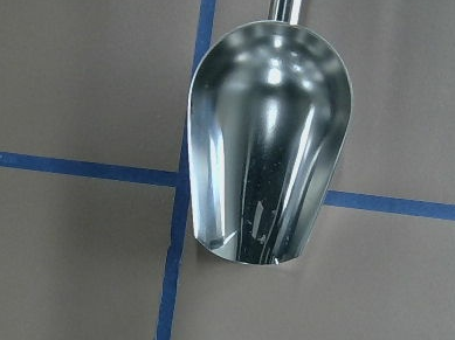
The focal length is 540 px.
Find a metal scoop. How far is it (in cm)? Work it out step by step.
Pixel: (269, 104)
Edges: (188, 101), (350, 101)
Span in the image = 350 − 188 = 162 px
Physical span ≈ 9.6 cm
Distance from the camera = focal length × physical span / span in the image = 540 × 9.6 / 162 = 32.0 cm
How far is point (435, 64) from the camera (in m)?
0.356
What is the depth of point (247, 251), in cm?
34.1
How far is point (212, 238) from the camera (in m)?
0.339
